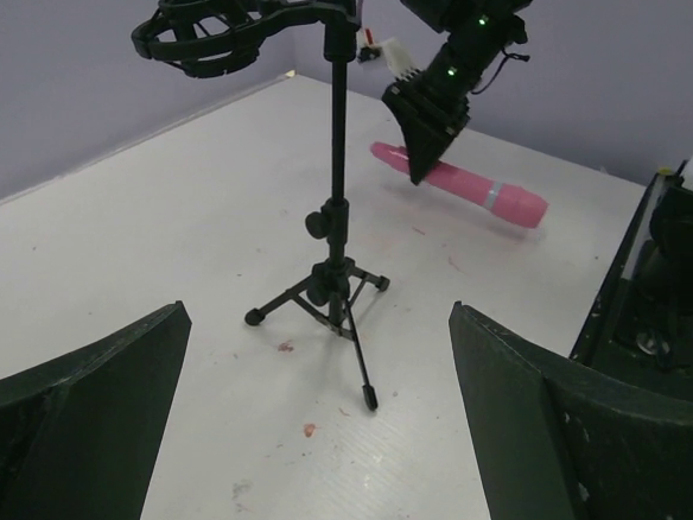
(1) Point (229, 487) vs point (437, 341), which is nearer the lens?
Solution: point (229, 487)
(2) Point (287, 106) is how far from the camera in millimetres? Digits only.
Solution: 890
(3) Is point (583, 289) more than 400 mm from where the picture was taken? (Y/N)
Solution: Y
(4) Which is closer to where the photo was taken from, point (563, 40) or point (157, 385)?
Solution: point (157, 385)
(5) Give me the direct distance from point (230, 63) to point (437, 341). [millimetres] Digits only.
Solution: 331
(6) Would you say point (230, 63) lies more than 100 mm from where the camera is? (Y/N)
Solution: Y
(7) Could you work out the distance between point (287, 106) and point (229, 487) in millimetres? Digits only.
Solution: 709
